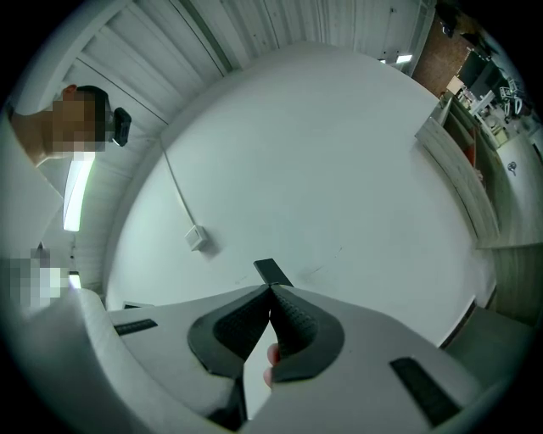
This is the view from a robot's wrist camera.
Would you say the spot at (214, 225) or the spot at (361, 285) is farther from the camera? That's the spot at (214, 225).
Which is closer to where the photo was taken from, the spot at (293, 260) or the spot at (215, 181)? Going with the spot at (293, 260).
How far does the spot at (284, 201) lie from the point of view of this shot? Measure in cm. Depth: 48.0 centimetres.
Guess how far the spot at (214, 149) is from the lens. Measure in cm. Depth: 61.7 centimetres.
